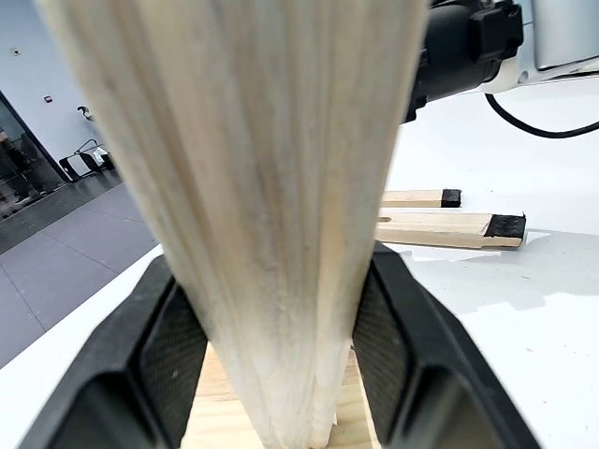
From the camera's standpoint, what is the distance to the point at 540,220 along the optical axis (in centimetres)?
27.6

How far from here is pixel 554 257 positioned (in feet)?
0.78

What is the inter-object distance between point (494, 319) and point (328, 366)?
188 mm

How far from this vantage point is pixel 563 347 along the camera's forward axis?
18.3cm

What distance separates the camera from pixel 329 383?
0.317 feet

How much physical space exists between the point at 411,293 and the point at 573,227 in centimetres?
30.0

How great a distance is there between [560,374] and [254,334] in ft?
0.68

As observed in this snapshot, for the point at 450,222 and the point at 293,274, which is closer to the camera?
the point at 293,274

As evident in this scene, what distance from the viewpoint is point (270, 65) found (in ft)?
0.13

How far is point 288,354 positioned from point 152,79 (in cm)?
7.0

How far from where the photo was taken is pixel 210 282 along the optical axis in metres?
0.06

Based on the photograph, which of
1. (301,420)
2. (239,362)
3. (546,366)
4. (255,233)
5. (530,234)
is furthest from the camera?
(530,234)

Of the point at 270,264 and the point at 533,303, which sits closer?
the point at 270,264

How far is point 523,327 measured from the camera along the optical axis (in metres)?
0.20

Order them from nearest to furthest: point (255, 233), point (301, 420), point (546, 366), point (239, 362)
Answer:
point (255, 233), point (239, 362), point (301, 420), point (546, 366)

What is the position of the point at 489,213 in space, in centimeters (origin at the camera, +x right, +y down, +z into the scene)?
(19.1, -2.1, 28.0)

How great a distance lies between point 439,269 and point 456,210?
0.334 ft

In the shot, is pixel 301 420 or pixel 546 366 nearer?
pixel 301 420

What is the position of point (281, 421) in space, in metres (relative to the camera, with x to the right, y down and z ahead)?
(-0.006, 0.072, 0.110)

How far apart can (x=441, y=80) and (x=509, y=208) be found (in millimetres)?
212

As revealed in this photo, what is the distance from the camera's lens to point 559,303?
8.11 inches

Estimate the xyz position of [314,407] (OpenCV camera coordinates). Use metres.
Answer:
(0.007, 0.064, 0.106)

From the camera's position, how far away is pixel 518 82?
0.549 feet
